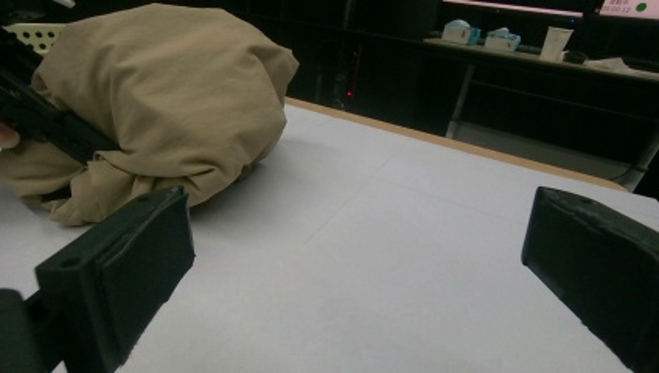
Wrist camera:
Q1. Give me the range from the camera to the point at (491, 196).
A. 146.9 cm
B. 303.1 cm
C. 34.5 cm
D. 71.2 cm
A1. C

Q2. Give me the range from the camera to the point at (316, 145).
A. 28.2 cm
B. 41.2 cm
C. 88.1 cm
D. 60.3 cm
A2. B

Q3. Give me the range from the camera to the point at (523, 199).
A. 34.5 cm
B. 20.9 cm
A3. A

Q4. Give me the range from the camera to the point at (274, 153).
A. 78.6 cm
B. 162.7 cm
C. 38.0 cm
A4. C

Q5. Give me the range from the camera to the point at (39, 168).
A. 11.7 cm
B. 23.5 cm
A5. B

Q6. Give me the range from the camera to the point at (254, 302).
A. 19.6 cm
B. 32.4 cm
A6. A

